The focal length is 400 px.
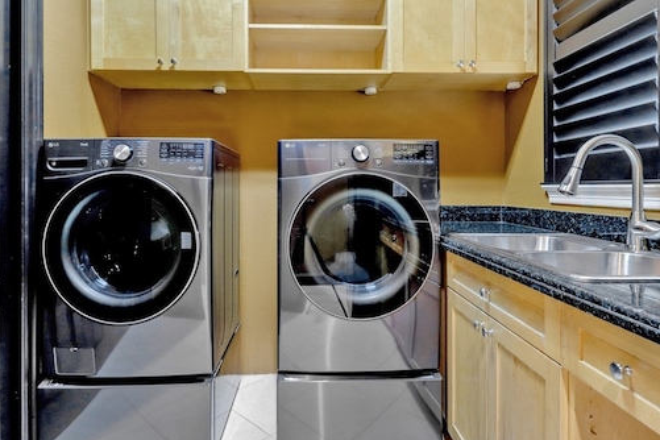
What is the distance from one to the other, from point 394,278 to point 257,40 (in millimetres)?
1413

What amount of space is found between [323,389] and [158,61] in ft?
5.28

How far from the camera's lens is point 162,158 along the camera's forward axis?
57.3 inches

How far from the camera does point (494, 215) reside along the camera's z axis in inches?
94.8

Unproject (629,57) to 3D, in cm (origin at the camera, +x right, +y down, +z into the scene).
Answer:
(110, -60, 149)

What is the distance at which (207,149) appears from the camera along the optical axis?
1484 mm

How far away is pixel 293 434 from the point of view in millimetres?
1613

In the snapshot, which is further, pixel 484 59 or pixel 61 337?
pixel 484 59

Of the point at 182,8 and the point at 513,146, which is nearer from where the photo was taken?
the point at 182,8

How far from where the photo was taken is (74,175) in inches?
56.7

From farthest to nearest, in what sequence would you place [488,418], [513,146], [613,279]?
[513,146]
[488,418]
[613,279]

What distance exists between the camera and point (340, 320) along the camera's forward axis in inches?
63.1

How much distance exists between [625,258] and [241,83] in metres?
1.79

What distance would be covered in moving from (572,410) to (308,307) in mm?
904

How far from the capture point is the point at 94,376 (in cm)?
150

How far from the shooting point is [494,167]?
2.42 meters

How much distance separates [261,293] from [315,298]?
0.82 metres

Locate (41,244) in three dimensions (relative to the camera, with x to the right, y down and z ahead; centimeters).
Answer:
(-108, 9, 143)

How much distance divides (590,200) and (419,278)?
2.59 ft

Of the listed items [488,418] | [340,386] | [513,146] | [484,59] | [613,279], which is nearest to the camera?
[613,279]

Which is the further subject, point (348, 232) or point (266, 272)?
point (266, 272)

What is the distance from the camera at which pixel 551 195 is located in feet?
6.37

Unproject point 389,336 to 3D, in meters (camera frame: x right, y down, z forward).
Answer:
(0.23, 0.47, 1.62)
